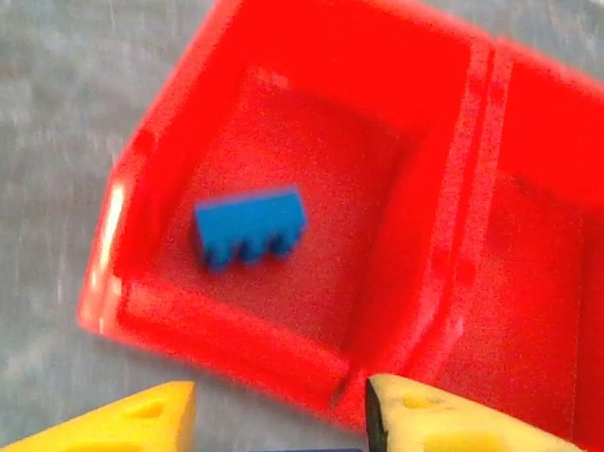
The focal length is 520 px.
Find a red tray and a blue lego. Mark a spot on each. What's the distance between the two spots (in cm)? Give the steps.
Red tray: at (506, 247), depth: about 28.8 cm
Blue lego: at (251, 225), depth: about 22.5 cm
Difference in the image plane: about 13.8 cm
Depth difference = 28.8 - 22.5 = 6.3 cm
Straight-line distance = sqrt(difference in the image plane^2 + depth difference^2) = sqrt(13.8^2 + 6.3^2) = 15.2 cm
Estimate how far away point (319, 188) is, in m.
0.277
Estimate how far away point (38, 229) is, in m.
0.239
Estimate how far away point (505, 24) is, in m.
0.370
